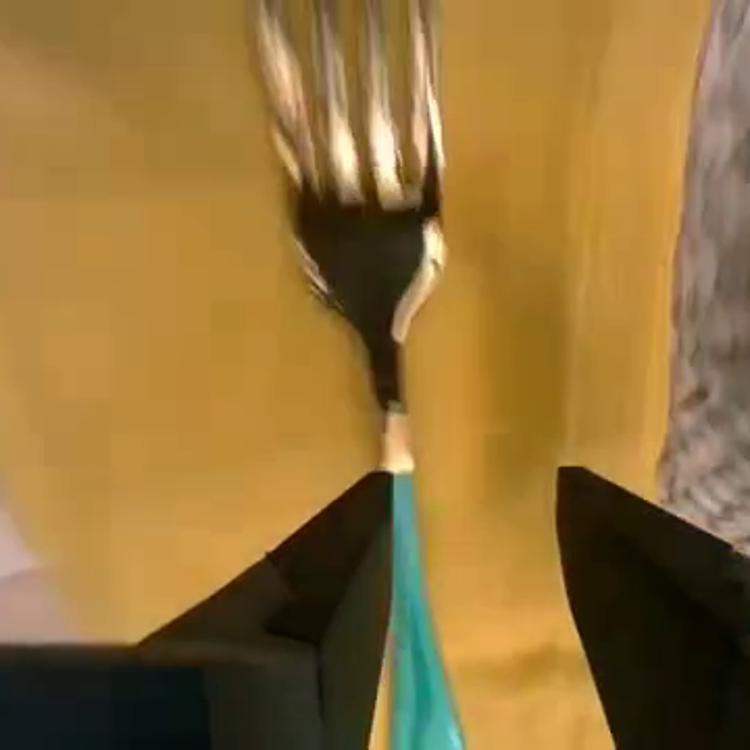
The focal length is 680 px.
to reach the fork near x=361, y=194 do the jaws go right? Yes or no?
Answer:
no
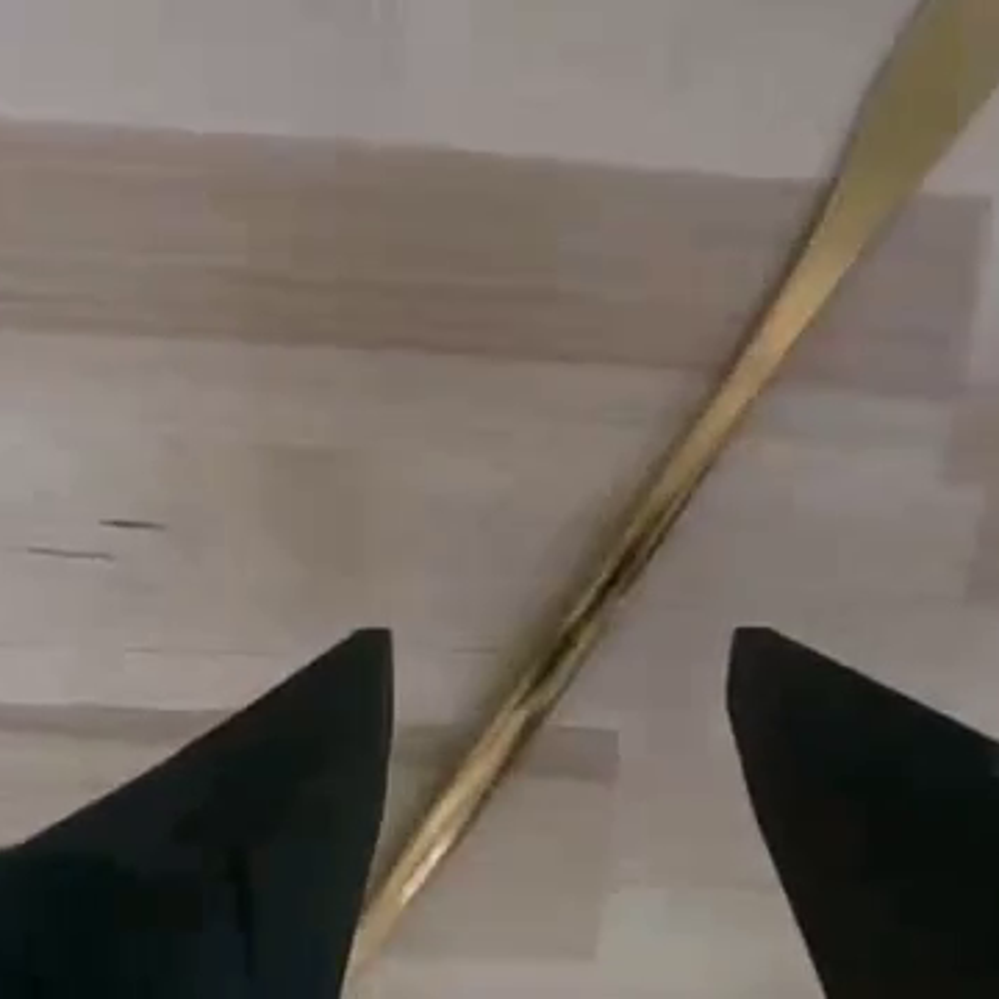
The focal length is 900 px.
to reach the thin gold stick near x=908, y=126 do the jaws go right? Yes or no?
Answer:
yes
